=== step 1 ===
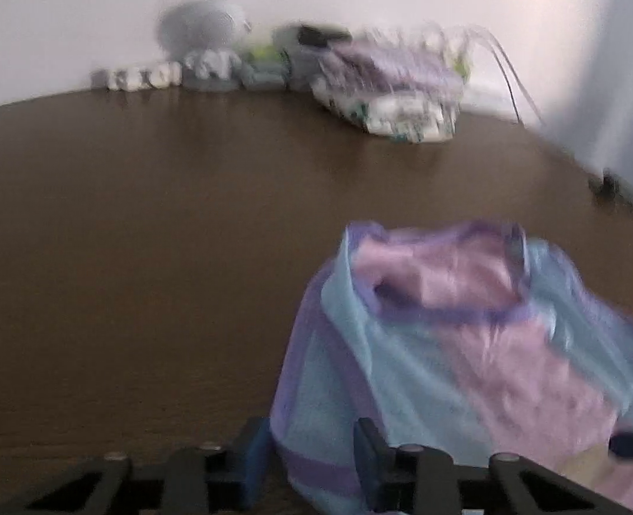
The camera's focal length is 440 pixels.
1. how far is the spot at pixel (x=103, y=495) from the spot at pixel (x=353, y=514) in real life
10.7 centimeters
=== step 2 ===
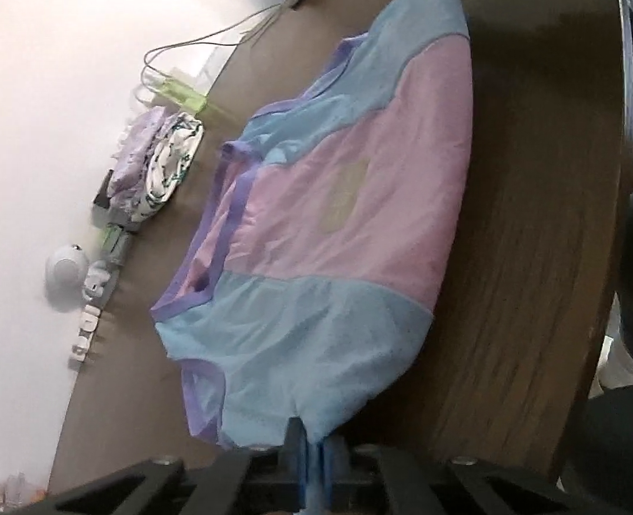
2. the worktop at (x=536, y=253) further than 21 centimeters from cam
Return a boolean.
False
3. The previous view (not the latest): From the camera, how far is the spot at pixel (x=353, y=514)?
14.4 centimeters
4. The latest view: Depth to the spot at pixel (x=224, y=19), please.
88.7 centimeters
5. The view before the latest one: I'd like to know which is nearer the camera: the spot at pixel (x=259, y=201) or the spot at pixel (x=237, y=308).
The spot at pixel (x=237, y=308)
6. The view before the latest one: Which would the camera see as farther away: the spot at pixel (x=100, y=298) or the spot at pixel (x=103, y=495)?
The spot at pixel (x=100, y=298)
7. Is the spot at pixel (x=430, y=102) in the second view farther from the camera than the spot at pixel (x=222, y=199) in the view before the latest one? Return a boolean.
False
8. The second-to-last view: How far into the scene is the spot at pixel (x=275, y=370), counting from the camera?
21.6 centimeters
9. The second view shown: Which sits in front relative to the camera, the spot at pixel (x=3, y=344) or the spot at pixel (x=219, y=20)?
The spot at pixel (x=3, y=344)
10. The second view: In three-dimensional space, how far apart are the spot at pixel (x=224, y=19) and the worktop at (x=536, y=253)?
97.1 centimeters
